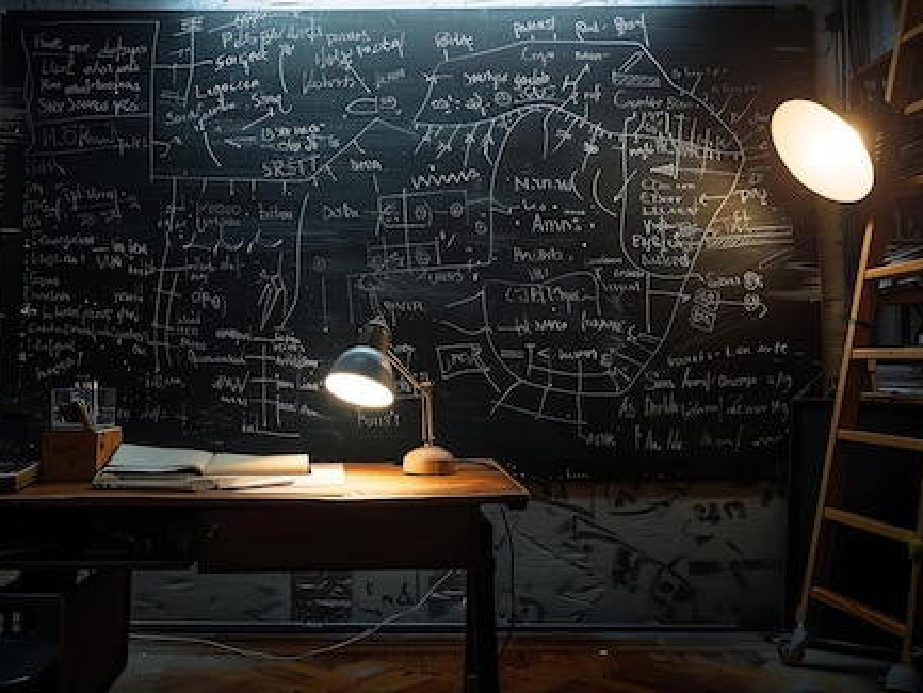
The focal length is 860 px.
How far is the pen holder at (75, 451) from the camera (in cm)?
231.6
